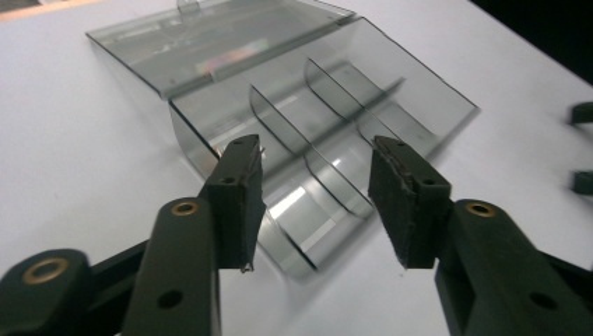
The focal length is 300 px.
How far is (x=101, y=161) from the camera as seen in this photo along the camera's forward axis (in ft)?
0.624

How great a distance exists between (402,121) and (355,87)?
5.1cm

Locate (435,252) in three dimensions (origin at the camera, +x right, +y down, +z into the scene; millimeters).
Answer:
(38, 23, 83)

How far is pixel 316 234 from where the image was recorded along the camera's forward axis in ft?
0.642

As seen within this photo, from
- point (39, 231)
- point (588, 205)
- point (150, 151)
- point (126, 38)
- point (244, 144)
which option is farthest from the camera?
point (588, 205)

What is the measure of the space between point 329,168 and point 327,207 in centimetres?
3.1

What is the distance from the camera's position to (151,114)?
0.217 meters

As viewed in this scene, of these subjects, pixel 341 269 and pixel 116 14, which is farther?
pixel 116 14

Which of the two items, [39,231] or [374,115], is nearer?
[39,231]

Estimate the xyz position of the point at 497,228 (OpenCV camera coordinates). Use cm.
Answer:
(4.5, 1.3, 6.7)

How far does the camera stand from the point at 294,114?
0.242 metres

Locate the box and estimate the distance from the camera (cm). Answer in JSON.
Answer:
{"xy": [315, 140], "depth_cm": 21.8}

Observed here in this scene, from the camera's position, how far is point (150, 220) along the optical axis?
17.8cm

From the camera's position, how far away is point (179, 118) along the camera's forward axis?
0.553 feet

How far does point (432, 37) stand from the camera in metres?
0.358

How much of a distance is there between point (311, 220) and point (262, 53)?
0.384 ft

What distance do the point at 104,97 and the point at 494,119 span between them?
1.134 feet

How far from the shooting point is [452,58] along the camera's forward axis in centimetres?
34.4
